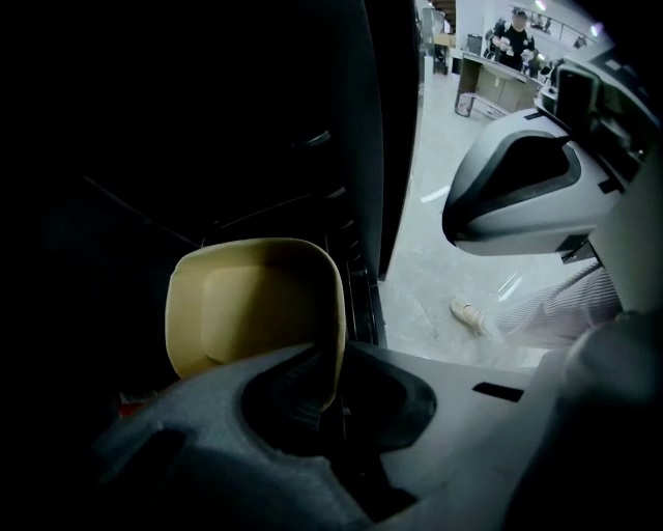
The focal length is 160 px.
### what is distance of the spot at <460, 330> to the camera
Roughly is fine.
55cm

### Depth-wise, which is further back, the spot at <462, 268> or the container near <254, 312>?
The spot at <462, 268>

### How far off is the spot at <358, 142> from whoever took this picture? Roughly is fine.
12cm

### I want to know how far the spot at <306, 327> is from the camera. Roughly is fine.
13cm

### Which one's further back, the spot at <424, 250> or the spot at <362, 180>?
The spot at <424, 250>

